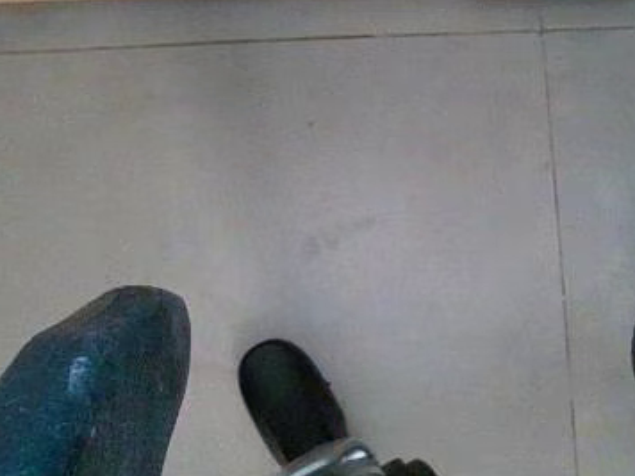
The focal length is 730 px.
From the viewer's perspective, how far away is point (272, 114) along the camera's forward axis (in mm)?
665

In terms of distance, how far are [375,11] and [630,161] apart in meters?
0.28

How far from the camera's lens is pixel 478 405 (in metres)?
0.65

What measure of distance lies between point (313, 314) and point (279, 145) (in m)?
0.16

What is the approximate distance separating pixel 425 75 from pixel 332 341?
0.26 metres

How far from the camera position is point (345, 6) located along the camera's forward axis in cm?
67.3

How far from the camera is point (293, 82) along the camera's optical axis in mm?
668

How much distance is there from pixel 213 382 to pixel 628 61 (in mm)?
487

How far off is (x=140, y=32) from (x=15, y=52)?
4.36 inches

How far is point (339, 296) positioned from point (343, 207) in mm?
81

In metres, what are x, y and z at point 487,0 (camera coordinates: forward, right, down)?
(0.675, 0.159, -0.221)

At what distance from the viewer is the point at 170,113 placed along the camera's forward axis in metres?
0.66

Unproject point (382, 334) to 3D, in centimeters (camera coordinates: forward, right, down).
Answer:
(65.2, 5.9, 8.7)

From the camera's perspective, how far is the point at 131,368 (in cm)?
7.8

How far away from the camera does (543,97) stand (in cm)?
67.0

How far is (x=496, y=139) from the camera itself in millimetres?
666

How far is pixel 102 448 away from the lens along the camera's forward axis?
0.228ft

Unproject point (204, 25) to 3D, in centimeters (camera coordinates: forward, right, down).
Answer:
(67.0, -10.1, -19.1)
